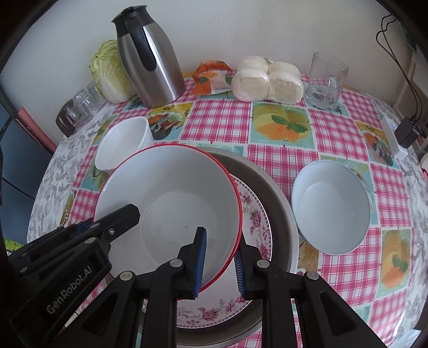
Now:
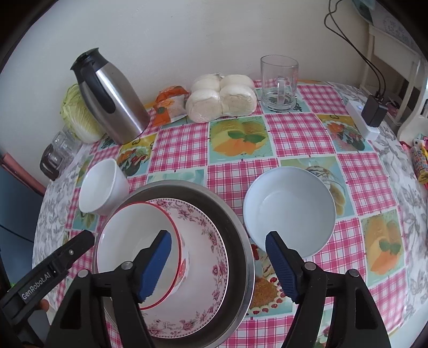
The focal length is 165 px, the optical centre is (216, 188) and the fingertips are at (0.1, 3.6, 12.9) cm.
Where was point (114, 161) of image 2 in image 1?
[145, 119]
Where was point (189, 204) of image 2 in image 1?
[235, 178]
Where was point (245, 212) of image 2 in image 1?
[292, 197]
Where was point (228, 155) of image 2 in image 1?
[271, 138]
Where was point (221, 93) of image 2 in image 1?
[271, 76]
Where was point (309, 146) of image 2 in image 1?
[347, 148]
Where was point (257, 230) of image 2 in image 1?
[299, 217]
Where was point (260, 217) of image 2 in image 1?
[301, 206]
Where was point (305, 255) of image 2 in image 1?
[333, 253]
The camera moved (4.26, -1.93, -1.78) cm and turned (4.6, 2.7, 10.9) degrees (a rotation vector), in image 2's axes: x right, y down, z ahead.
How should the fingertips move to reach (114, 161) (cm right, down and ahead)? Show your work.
Match in image 1: (145, 119)
Lens distortion: too large to triangulate
Estimated depth ≈ 25.9 cm
Right of the camera ≈ -19.0 cm
Down from the camera ≈ -5.1 cm
Offset = (right, down, depth) − fingertips = (-19.0, -5.1, 25.9) − (0.1, 3.6, 12.9) = (-19.1, -8.7, 13.0) cm
Is that point where the fingertips would close? no
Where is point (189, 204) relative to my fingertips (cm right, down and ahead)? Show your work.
Match in image 1: (235, 178)
Lens distortion: small
Corrected for the turn = (235, 178) rotated by (-4.6, -2.7, -10.9) degrees = (226, 189)
Disparity in x = 226 − 189 = 37 px
Pixels from centre = 226 − 216 = 10 px
Depth = (focal length × move right − pixels from centre × move ahead) ÷ disparity = (165 × 4.26 − 10 × (-1.78)) ÷ 37 = (702.9 − (-17.8)) ÷ 37 = 720.7 ÷ 37 = 19.5 cm
Right of the camera = (x − centre x) × depth ÷ focal length = (189 − 216) × 19.5 ÷ 165 = -3.2 cm
Down from the camera = (y − centre y) × depth ÷ focal length = (204 − 188) × 19.5 ÷ 165 = 1.9 cm
Offset = (right, down, depth) − fingertips = (-3.2, 1.9, 19.5) − (0.1, 3.6, 12.9) = (-3.3, -1.7, 6.6) cm
Is that point where the fingertips would close? no
